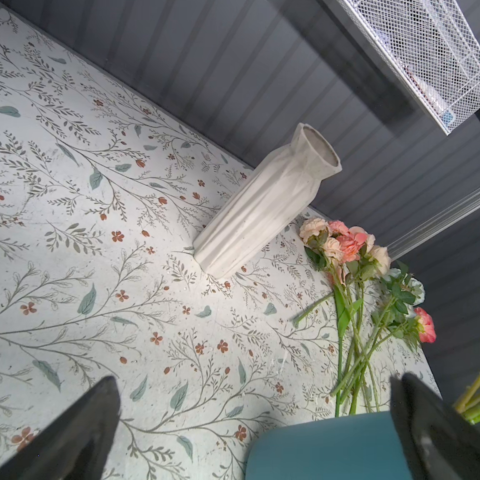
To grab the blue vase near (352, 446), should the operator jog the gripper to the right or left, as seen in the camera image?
Right.

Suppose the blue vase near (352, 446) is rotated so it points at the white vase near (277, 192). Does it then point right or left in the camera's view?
Left.

